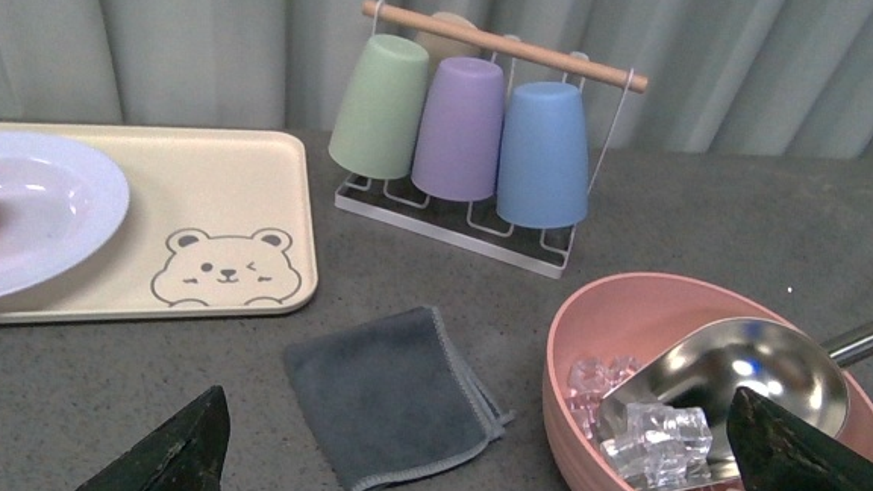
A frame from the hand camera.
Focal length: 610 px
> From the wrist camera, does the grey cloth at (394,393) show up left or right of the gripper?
left
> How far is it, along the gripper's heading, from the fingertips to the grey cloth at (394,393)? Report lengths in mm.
243
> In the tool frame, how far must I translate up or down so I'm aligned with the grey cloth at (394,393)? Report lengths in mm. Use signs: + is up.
-217
